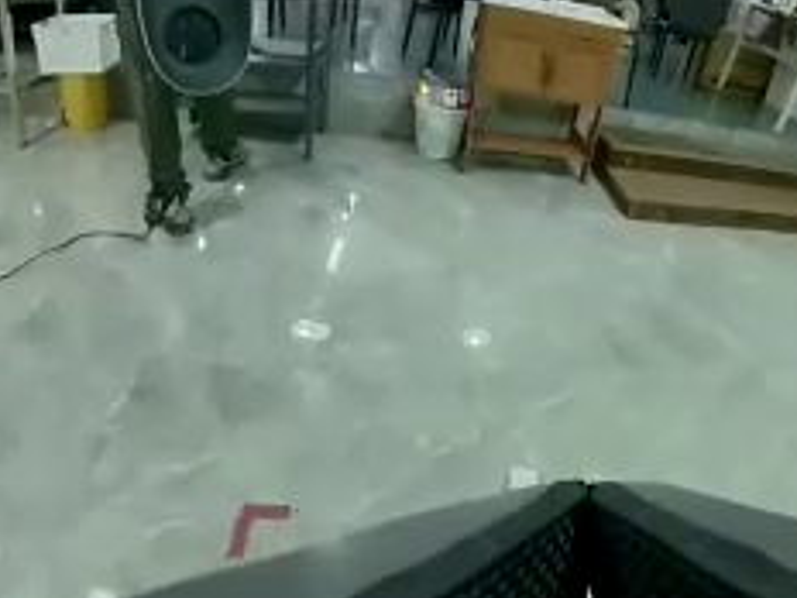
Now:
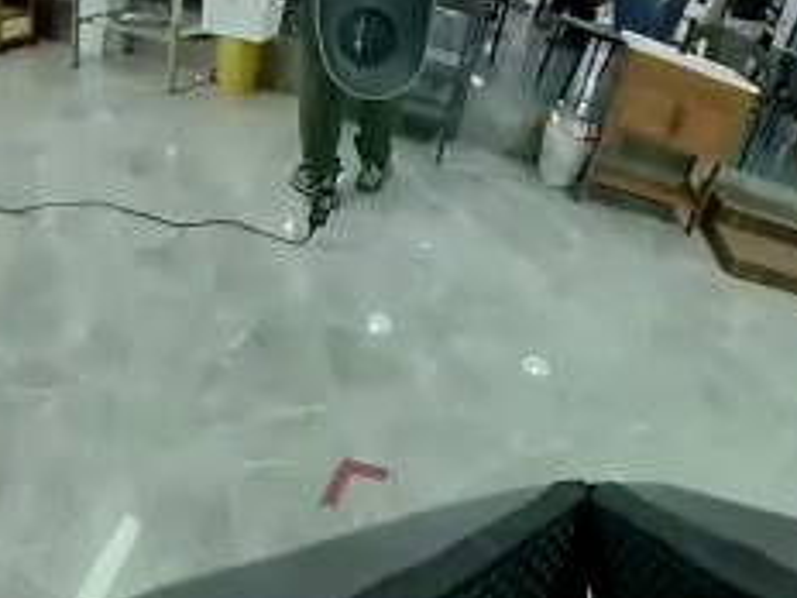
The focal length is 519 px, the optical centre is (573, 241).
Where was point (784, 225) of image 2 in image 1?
[679, 157]
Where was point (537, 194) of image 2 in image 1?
[418, 172]
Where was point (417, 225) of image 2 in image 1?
[290, 233]
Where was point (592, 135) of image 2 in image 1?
[464, 101]
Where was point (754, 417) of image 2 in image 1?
[667, 364]
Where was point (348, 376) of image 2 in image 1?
[234, 413]
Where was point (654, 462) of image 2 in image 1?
[567, 434]
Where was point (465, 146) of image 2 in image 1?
[335, 136]
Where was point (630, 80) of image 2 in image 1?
[491, 37]
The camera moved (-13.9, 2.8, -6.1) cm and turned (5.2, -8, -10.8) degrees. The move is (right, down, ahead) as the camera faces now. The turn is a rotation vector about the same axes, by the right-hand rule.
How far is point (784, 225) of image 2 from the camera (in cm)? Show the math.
Match in image 1: (679, 157)
Lens distortion: too large to triangulate
Estimated depth ≈ 242.4 cm
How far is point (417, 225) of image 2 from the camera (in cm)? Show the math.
Match in image 1: (290, 233)
Lens distortion: too large to triangulate
Estimated depth ≈ 171.3 cm
